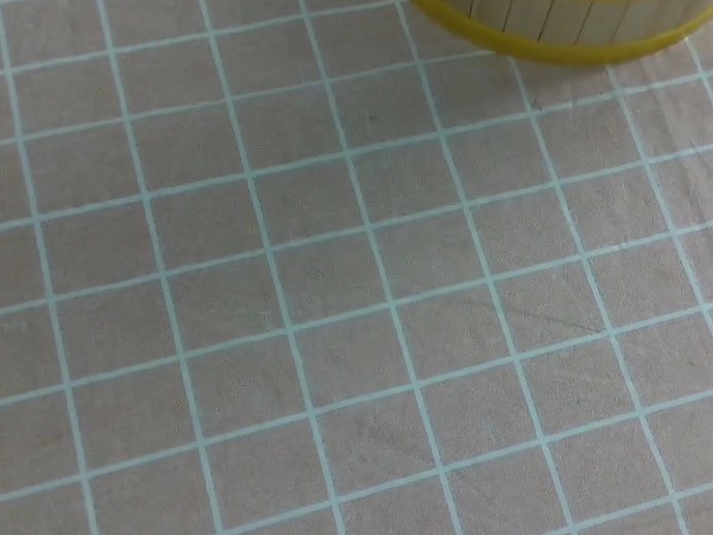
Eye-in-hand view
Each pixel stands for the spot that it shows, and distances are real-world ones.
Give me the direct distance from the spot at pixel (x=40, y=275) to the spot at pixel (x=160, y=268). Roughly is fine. 0.05 meters
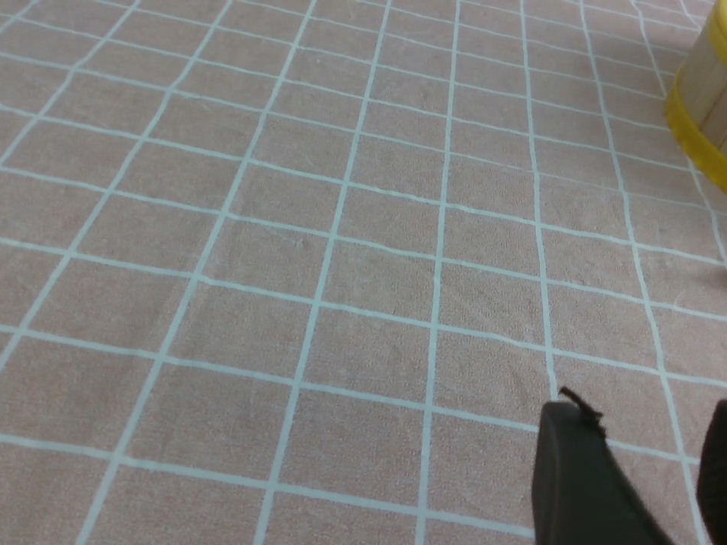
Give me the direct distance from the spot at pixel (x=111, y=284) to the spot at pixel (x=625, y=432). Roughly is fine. 0.20 meters
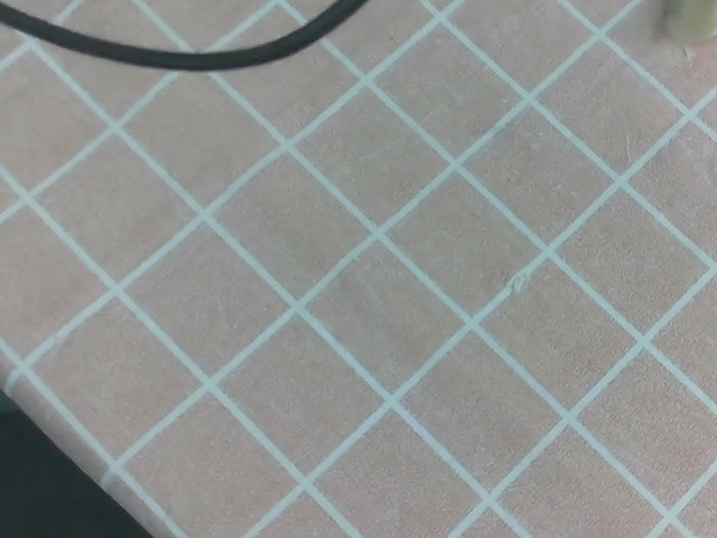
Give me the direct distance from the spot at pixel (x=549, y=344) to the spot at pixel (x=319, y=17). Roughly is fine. 0.16 meters
